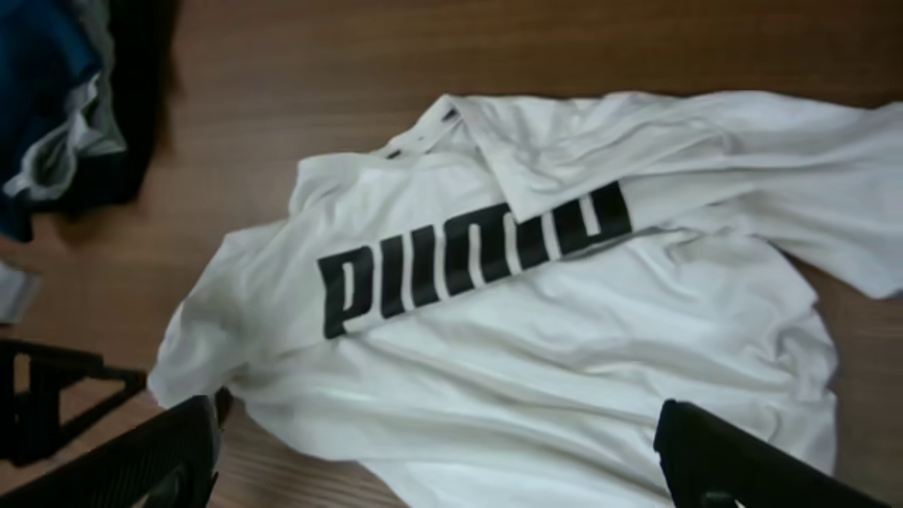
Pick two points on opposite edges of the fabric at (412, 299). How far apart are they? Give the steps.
Physical span ~ 51.1 cm
Endpoints: (186, 299), (814, 299)
Span in pixels = 814 - 186 = 628 px
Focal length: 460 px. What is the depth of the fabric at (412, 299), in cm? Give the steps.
Distance from the camera = focal length * physical span / span in pixels = 460 * 51.1 / 628 = 37.4 cm
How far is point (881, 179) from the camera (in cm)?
28.2
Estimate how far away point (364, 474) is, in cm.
38.7
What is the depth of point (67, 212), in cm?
51.1
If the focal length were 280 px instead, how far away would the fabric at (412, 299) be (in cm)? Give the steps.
Distance from the camera = focal length * physical span / span in pixels = 280 * 51.1 / 628 = 22.8 cm
